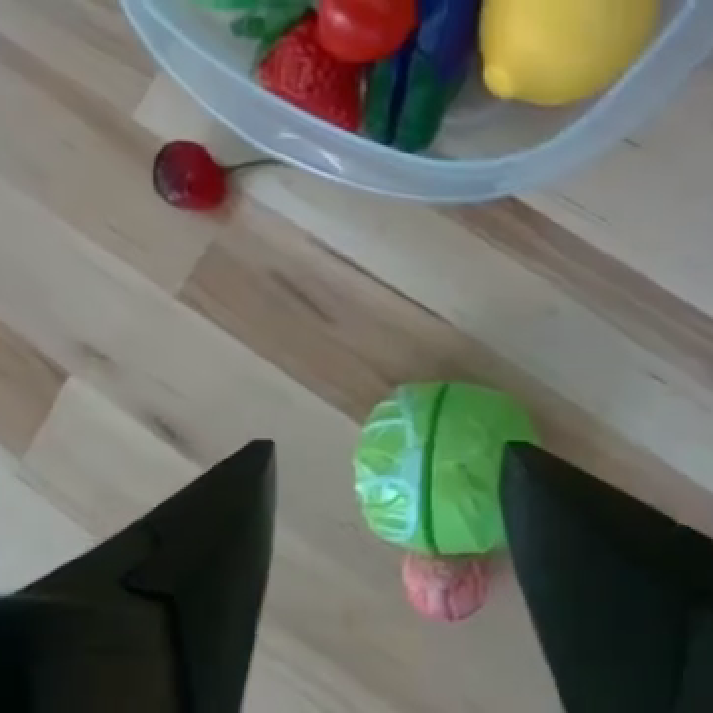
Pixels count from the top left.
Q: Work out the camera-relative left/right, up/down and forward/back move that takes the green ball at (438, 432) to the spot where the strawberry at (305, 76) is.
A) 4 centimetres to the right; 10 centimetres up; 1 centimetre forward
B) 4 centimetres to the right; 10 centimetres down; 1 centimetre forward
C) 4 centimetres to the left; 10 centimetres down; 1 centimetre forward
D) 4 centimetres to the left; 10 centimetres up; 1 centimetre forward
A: D) 4 centimetres to the left; 10 centimetres up; 1 centimetre forward
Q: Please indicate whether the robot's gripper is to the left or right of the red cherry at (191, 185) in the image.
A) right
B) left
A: A) right
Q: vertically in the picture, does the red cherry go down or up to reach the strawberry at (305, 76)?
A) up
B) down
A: A) up
